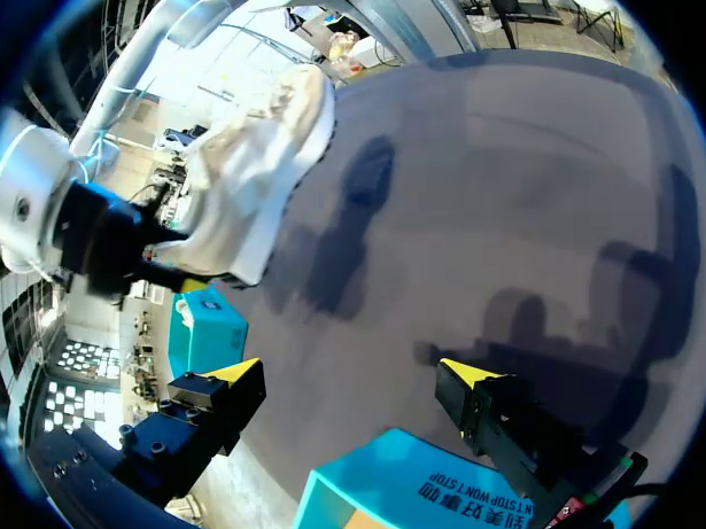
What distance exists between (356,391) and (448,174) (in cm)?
32.1

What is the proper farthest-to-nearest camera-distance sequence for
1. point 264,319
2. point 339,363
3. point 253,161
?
1. point 264,319
2. point 339,363
3. point 253,161

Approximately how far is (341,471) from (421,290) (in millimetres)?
217

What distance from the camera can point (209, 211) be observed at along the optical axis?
0.189 metres

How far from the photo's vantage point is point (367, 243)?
0.351 m

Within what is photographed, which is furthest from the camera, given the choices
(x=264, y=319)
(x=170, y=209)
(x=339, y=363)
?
(x=170, y=209)

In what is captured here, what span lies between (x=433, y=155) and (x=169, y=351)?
0.982 meters

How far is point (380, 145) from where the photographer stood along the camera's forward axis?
37.9 cm

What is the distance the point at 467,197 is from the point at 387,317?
182 millimetres

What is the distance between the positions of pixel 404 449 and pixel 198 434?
248 mm

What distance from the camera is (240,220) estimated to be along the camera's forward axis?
21.3 cm

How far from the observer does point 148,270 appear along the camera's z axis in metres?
0.184

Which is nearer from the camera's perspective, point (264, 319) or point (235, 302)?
point (264, 319)

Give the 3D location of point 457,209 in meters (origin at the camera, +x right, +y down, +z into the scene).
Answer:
(0.128, -0.068, 0.273)

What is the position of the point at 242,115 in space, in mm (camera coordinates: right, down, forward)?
(-105, -145, 184)

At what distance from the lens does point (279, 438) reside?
38.4cm

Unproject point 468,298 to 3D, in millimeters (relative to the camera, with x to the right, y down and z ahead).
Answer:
(127, 37, 243)

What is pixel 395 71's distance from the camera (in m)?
0.403

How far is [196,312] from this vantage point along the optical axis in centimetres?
46.5

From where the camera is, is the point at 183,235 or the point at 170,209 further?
the point at 170,209

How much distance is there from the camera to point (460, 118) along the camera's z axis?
0.946 ft

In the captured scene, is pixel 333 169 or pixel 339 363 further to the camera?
pixel 333 169

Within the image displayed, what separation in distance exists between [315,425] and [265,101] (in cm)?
45.7
